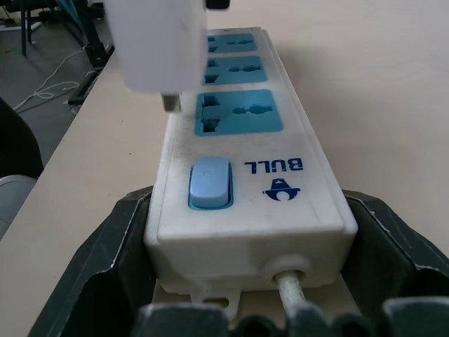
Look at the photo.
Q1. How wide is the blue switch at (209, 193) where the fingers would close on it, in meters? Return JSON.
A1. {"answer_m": 0.011}

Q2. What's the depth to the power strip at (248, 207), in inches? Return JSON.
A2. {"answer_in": 2.9}

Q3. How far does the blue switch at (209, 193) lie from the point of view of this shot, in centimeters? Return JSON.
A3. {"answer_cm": 7.3}

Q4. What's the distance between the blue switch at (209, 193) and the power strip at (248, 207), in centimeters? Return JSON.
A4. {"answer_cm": 1.1}

